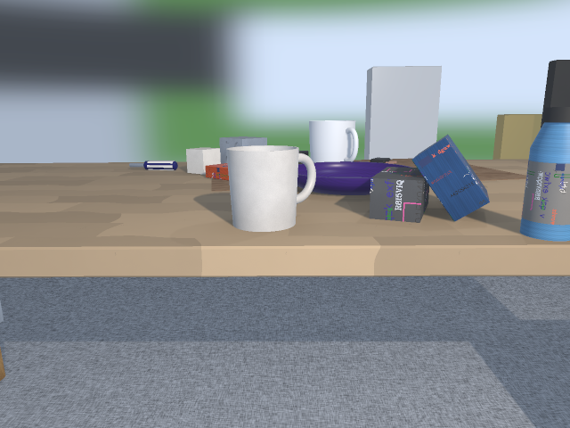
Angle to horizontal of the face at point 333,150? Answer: about 86°
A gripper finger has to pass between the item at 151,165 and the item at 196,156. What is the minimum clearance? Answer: about 50 mm
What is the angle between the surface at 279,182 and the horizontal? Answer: about 87°
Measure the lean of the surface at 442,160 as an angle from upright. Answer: about 0°
